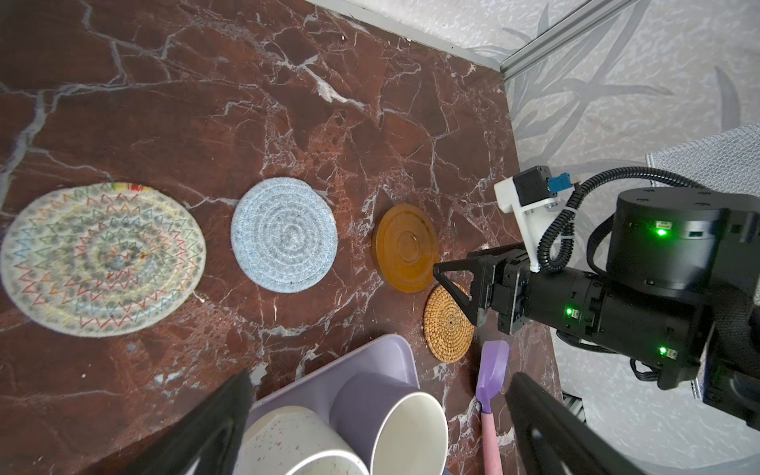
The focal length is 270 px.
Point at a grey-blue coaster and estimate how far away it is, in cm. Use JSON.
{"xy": [283, 236], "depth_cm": 26.5}
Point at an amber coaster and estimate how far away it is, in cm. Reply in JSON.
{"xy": [405, 240], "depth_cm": 35.2}
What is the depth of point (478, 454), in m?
0.40
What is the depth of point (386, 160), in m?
0.36
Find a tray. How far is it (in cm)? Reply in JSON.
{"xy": [384, 357], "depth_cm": 31.9}
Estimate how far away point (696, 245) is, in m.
0.16
